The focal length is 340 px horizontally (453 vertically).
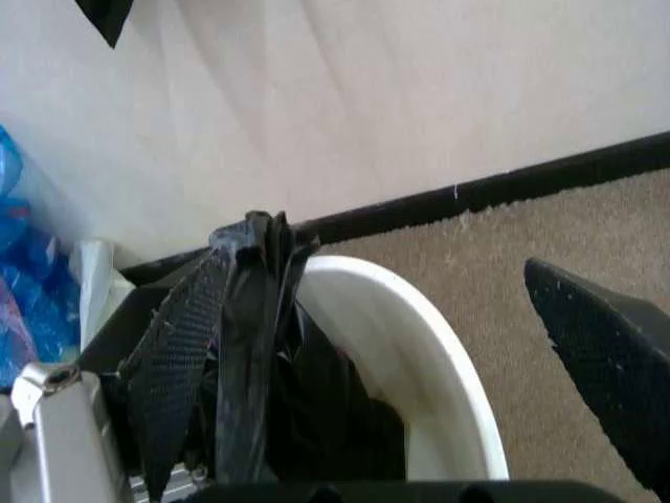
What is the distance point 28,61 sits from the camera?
426mm

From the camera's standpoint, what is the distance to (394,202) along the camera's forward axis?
1.811 ft

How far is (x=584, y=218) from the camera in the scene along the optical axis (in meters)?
0.488

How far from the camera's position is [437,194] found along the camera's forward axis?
0.533m

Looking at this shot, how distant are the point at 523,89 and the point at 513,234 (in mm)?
165

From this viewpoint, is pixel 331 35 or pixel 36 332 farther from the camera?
pixel 36 332

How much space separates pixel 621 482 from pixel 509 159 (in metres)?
0.314

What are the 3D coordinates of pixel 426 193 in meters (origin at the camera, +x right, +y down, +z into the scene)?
(0.148, -0.073, 0.534)

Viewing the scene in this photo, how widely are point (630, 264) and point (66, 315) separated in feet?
2.845

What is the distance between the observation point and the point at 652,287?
1.402ft

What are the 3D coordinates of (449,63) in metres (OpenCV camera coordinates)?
(0.138, -0.170, 0.401)

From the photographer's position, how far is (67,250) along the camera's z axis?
0.654 meters

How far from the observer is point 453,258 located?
1.746ft

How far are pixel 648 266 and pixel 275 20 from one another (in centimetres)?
51.8

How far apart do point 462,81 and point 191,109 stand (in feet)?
1.158

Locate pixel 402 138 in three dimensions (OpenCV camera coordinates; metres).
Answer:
(0.098, -0.122, 0.474)

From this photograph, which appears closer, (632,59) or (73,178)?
(632,59)

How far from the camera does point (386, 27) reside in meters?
0.379

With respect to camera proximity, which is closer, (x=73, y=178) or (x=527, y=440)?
(x=527, y=440)

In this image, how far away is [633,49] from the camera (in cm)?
37.9

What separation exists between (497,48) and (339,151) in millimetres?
218
